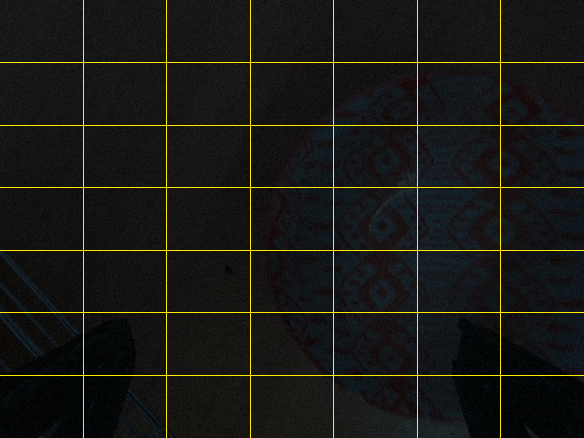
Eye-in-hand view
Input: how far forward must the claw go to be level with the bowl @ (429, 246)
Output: roughly 2.7 inches
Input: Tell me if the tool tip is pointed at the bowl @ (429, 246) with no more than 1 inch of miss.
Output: no
